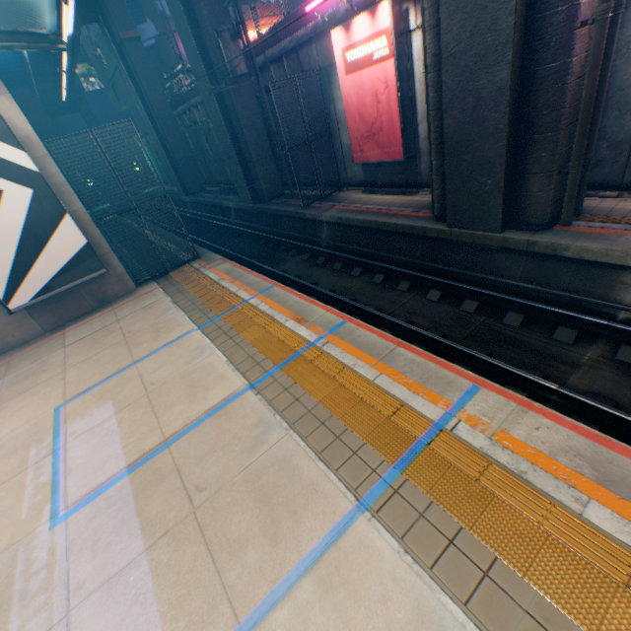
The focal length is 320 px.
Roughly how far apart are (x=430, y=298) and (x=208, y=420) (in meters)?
6.29

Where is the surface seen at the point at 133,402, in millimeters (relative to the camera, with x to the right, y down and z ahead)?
(-3543, 1699, 6145)

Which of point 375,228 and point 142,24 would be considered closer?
point 375,228

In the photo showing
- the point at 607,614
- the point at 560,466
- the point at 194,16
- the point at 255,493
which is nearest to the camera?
the point at 607,614

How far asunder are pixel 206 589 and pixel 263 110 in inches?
791

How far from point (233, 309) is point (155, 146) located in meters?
39.0

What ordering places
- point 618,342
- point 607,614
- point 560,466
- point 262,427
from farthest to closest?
point 618,342 → point 262,427 → point 560,466 → point 607,614

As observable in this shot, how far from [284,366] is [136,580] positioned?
3424mm

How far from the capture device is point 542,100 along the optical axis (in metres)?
6.30

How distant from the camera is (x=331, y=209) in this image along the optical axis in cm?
1355

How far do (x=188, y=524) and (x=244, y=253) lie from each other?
13.1 meters

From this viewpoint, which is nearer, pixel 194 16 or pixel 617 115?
pixel 617 115

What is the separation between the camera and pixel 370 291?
9680 mm

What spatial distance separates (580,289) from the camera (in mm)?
6941

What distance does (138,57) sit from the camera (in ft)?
75.6

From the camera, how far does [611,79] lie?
7.01 m

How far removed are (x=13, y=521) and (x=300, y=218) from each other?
531 inches

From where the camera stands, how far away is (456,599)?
2.77 meters

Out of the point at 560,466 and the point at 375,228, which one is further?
the point at 375,228

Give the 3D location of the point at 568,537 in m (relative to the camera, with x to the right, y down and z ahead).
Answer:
(2.33, 2.05, 2.91)

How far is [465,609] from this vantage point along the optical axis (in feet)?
8.87

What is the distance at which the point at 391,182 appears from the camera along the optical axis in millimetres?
13172

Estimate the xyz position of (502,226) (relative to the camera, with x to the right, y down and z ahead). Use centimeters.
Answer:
(469, -224, 792)
